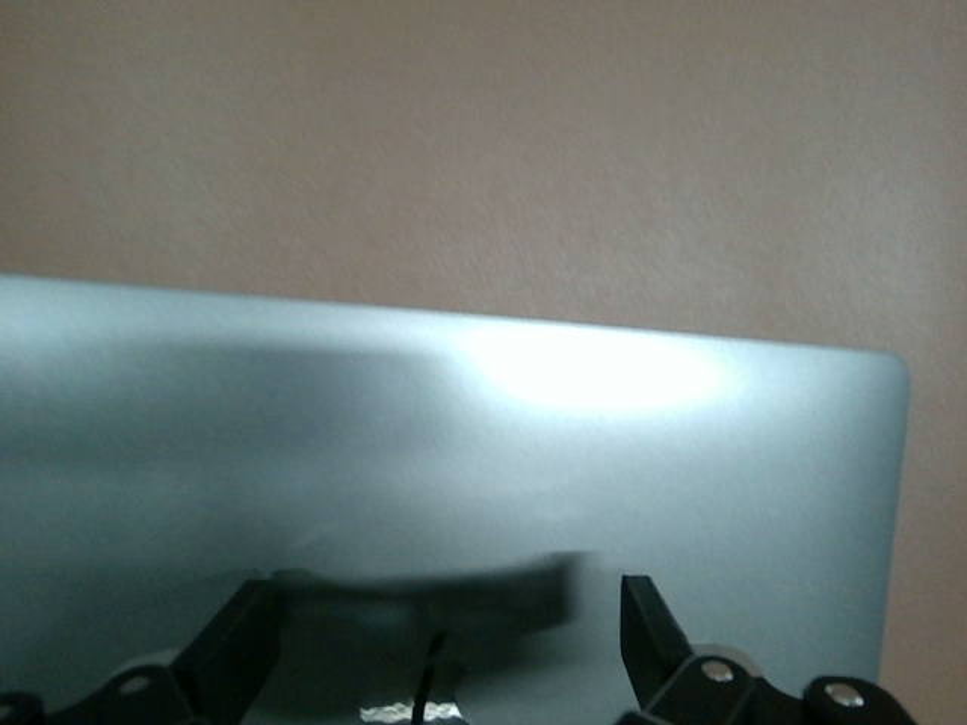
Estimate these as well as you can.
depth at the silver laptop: 14.9 centimeters
